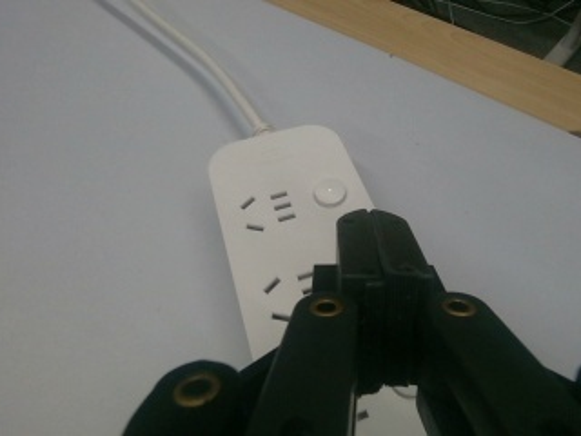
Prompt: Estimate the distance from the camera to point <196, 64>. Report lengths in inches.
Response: 11.3 inches

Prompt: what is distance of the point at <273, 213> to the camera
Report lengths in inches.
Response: 6.9 inches

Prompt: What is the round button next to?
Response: The round button is next to a group of socket slots on the white power strip.

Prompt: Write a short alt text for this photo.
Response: A black robotic gripper held over a white power strip on a pale surface.

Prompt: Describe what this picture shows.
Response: A black gripper with brass-coloured rings at its joints reaches over a white power strip with a white cord, lying on a pale grey surface with a wood-coloured edge behind it.

